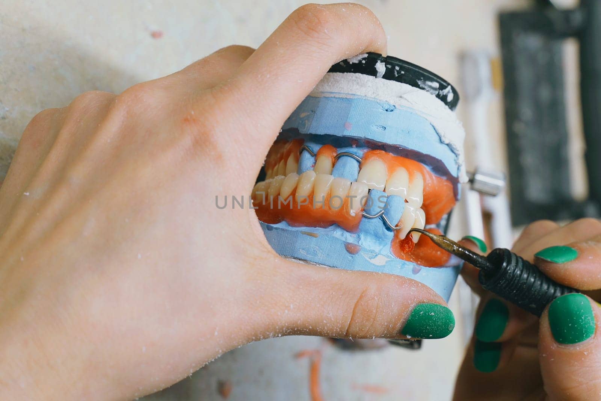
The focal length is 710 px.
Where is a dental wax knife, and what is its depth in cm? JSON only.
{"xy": [507, 275], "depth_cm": 22.8}
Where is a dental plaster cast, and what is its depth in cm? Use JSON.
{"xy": [365, 177], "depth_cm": 22.0}
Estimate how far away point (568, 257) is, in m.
0.243
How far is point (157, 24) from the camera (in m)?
0.292
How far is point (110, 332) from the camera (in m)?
0.176
